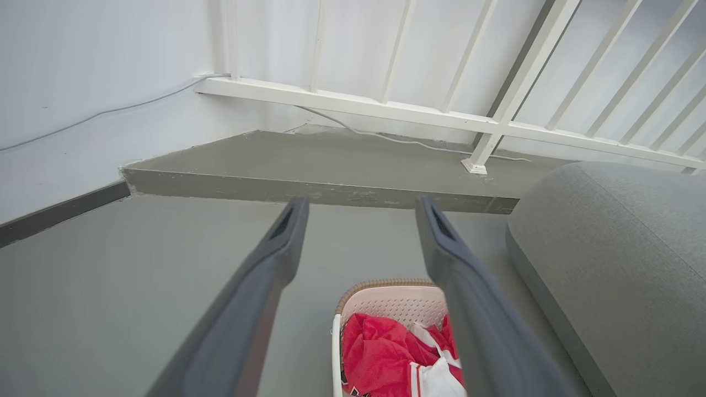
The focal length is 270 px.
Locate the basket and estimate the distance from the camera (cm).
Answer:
(386, 298), 44.9 cm

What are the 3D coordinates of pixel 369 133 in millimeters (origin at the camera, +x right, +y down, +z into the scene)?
(64, -198, 954)

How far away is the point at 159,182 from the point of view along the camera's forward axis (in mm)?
627

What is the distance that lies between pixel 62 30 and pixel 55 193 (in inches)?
12.44

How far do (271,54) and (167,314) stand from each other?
0.665 meters

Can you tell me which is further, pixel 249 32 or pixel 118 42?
pixel 249 32

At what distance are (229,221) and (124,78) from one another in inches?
13.98

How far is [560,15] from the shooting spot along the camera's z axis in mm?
633

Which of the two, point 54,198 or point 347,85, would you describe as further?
point 347,85

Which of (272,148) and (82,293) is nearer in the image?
(82,293)

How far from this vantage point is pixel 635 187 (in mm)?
466

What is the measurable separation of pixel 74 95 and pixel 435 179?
2.784 feet

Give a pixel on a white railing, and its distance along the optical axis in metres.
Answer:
(420, 113), 0.743 metres

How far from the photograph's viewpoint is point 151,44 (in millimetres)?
505

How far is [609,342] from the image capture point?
1.361 feet

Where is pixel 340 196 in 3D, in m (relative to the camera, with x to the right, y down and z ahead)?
(-0.030, 0.018, 0.728)

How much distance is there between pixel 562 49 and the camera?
86.0 cm

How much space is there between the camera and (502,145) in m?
1.070

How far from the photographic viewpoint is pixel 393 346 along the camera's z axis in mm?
392
